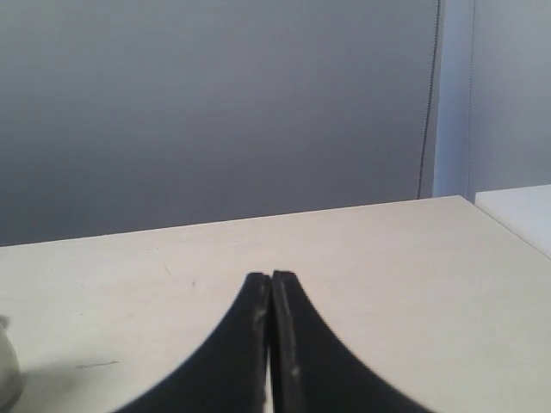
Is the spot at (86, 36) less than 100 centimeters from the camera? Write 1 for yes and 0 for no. 1
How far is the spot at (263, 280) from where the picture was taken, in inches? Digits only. 4.3
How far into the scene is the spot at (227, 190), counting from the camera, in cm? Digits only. 97.0
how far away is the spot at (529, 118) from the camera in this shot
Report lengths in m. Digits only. 0.896
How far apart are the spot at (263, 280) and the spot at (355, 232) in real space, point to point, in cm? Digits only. 54.7
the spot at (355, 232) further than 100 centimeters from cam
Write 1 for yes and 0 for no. 0
